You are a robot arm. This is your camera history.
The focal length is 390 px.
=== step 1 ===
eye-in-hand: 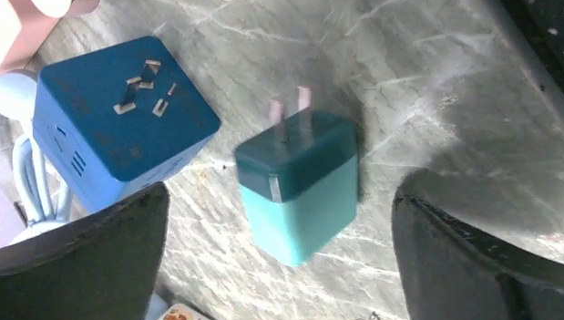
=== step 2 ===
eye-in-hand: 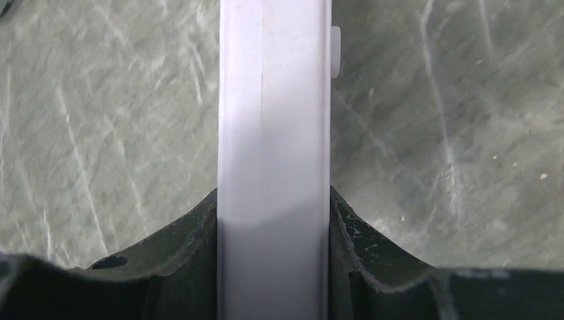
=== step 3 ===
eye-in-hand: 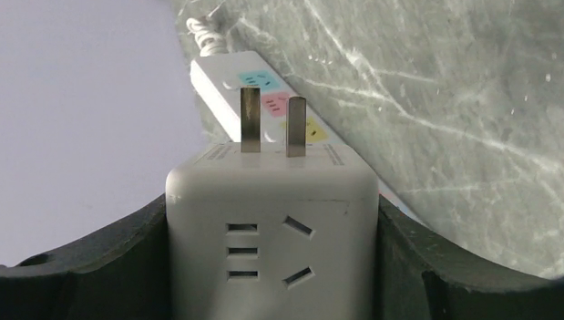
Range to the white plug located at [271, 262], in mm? Estimated at 102 millimetres.
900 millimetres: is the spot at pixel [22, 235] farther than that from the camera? No
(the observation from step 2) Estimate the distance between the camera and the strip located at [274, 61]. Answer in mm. Estimated at 98 millimetres.
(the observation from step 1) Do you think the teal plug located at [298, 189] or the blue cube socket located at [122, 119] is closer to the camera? The teal plug, it seems.
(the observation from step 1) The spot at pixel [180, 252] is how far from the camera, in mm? Maybe 311 millimetres.
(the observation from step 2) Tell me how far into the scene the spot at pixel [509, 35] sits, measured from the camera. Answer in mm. Its depth is about 186 millimetres.
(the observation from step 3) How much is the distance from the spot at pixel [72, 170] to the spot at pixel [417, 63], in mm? roughly 552 millimetres
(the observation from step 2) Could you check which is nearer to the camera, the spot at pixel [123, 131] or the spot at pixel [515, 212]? It looks like the spot at pixel [515, 212] is nearer.
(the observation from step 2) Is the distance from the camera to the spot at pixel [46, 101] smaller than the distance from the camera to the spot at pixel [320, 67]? No
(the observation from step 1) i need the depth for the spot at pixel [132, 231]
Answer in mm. Estimated at 116 millimetres.
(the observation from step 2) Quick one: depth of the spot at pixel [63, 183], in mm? Somewhere near 282 millimetres.
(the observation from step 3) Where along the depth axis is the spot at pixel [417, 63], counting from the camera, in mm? About 258 millimetres.
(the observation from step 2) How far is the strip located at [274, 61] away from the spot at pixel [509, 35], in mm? Looks like 149 millimetres.
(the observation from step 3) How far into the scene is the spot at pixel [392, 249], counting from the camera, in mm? About 99 millimetres.
